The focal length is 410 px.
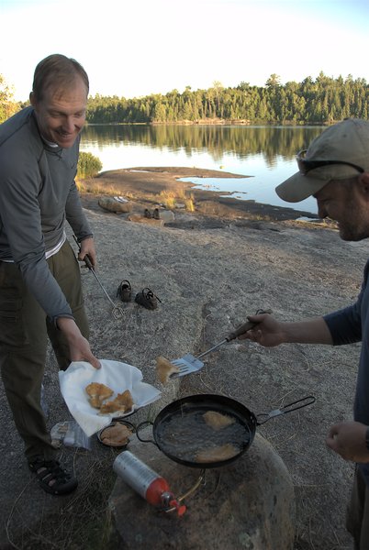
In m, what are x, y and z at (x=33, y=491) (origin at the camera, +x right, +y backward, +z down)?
(-0.95, -2.58, 1.36)

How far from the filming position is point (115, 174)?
25453mm

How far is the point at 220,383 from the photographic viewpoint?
394 centimetres

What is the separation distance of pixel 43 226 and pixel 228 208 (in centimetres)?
1495

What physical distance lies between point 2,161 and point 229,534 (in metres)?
2.02

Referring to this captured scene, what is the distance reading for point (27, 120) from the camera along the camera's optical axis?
2096mm

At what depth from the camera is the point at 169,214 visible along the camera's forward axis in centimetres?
1249

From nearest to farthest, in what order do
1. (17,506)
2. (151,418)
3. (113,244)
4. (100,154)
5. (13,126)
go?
(13,126) → (17,506) → (151,418) → (113,244) → (100,154)

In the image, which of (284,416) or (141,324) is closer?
(284,416)

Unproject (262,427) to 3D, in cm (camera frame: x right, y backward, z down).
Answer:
(64, -342, 127)

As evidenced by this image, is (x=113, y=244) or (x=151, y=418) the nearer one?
(x=151, y=418)

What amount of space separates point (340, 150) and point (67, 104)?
1.29 metres

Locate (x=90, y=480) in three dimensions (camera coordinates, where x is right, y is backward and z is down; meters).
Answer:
(-0.60, -2.65, 1.32)

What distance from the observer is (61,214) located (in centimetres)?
256

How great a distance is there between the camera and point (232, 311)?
5.22 m

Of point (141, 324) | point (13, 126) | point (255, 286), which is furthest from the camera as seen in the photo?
point (255, 286)

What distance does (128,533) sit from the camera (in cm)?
183

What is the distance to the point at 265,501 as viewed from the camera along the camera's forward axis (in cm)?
197

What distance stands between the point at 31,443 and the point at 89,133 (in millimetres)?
72927

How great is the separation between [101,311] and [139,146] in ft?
154

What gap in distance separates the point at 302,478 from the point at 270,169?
29.6 meters

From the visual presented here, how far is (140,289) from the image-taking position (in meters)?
5.50

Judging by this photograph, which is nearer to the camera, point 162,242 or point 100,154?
point 162,242
